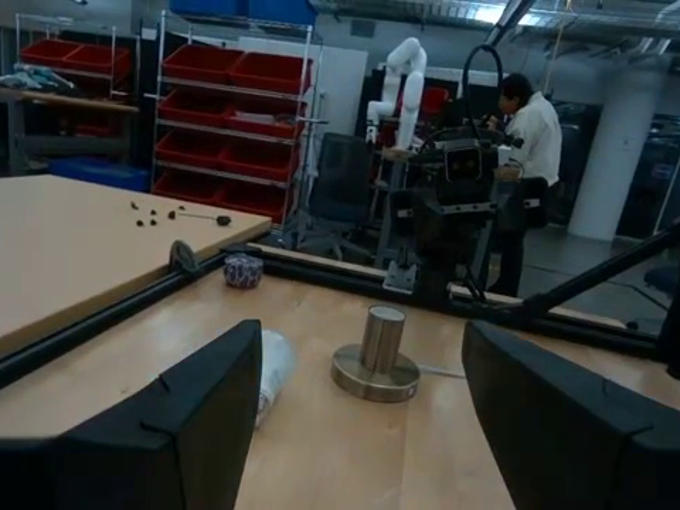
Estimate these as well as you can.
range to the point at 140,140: 371 cm
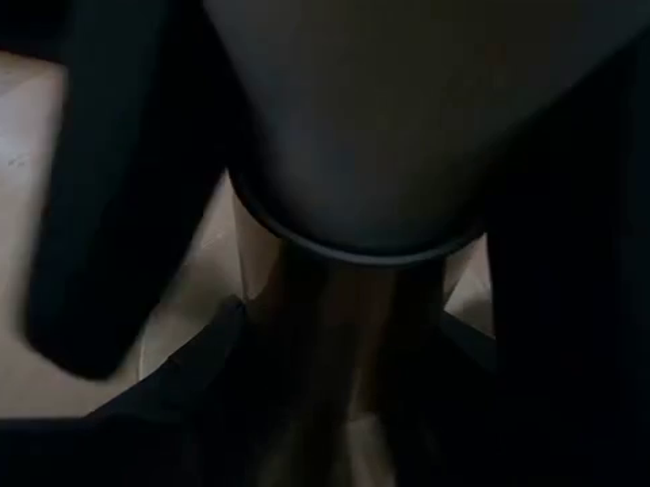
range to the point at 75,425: 3 cm
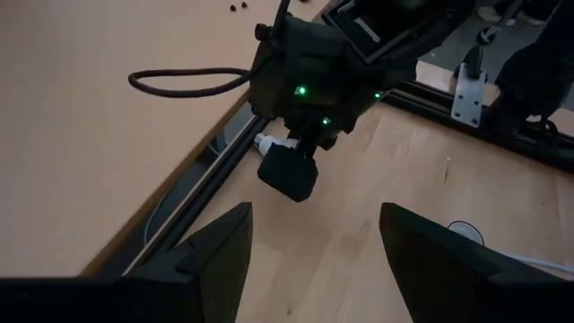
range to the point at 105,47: 59 cm
